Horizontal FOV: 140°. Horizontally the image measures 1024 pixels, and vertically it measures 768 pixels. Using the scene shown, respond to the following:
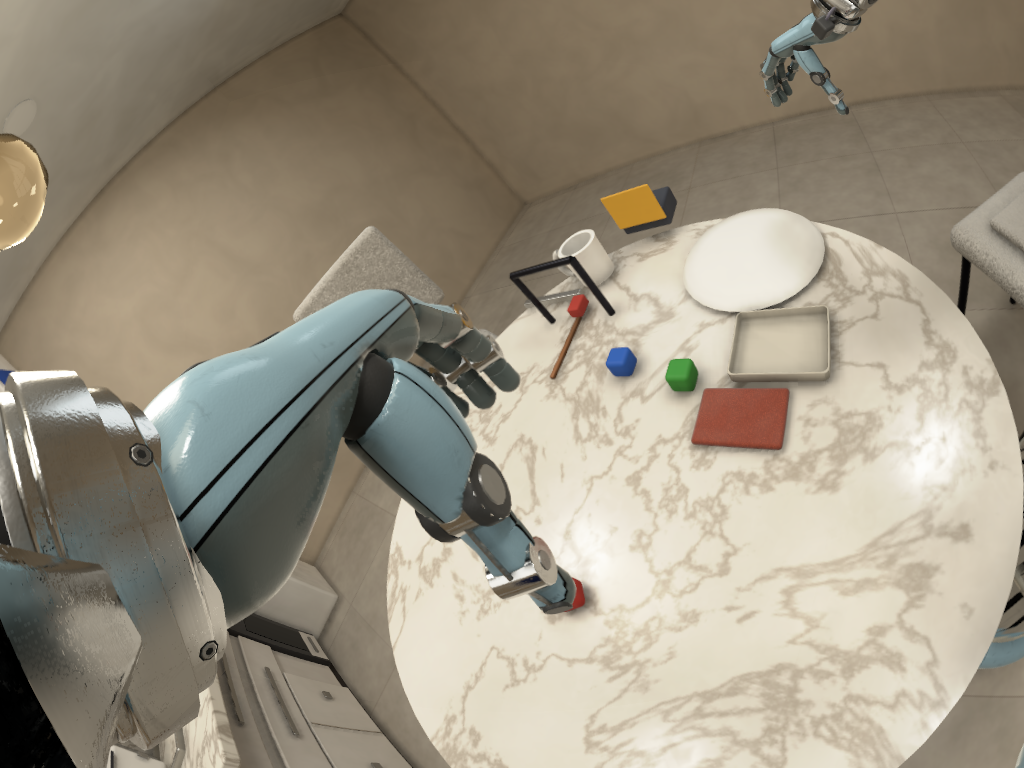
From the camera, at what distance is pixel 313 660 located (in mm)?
1672

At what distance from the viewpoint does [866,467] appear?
348 mm

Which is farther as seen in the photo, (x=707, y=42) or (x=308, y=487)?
(x=707, y=42)

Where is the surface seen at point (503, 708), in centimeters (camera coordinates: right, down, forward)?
(-1.2, 44.5, 45.3)

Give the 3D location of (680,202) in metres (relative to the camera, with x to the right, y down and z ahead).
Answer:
(1.035, -1.114, 2.257)

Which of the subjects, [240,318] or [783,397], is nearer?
[783,397]

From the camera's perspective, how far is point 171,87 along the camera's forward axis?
1428 millimetres

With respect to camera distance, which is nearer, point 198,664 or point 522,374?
point 198,664

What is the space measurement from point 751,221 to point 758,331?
264mm

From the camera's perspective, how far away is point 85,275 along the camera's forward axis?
4.919 feet

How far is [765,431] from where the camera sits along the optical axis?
0.46 meters

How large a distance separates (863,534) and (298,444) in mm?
503

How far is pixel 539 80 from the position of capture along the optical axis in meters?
2.65

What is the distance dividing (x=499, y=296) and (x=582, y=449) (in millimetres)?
2499

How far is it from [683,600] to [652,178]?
2.95 meters

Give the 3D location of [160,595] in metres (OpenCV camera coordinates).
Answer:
(-0.043, 0.026, 0.033)

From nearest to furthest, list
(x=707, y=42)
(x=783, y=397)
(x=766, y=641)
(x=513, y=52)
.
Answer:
(x=766, y=641)
(x=783, y=397)
(x=707, y=42)
(x=513, y=52)

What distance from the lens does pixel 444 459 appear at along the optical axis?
110 millimetres

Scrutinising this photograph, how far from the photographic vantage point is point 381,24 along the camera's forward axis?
252.1cm

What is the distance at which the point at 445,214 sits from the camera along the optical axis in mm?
3319

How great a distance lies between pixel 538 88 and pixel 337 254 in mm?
2024

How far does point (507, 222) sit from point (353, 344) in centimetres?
400.2

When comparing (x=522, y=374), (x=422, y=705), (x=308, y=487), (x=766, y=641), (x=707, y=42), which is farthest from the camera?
(x=707, y=42)
